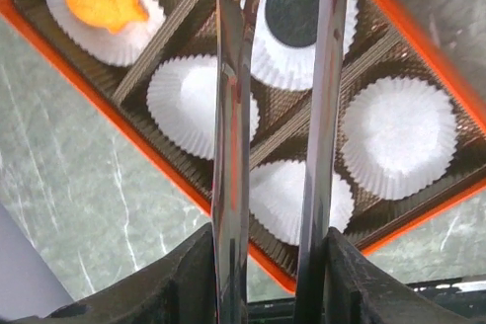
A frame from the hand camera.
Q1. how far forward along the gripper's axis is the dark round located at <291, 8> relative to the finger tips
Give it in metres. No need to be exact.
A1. 0.19

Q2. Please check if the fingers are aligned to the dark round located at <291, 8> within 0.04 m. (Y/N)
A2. Y.

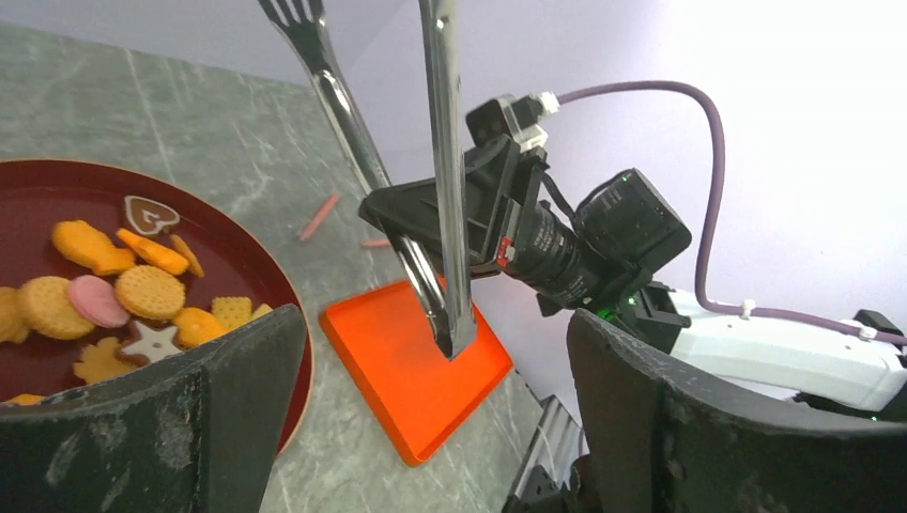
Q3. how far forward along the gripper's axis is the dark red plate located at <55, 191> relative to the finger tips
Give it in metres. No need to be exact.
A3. 0.19

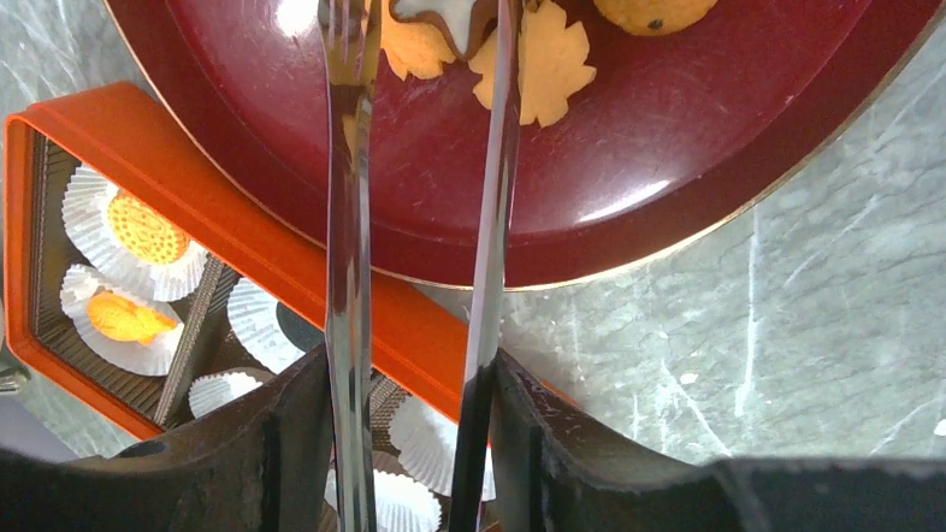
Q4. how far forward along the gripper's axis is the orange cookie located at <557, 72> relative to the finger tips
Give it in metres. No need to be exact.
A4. 0.09

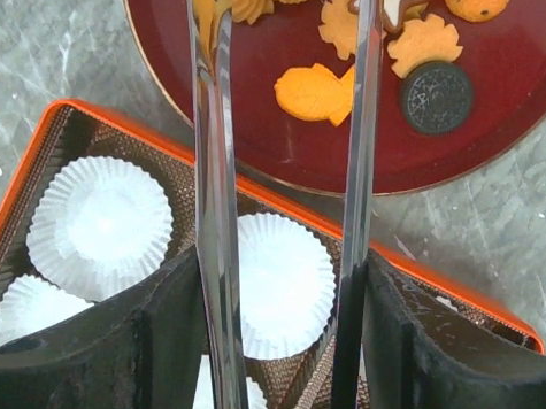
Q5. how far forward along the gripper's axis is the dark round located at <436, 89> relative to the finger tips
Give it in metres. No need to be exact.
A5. 0.16

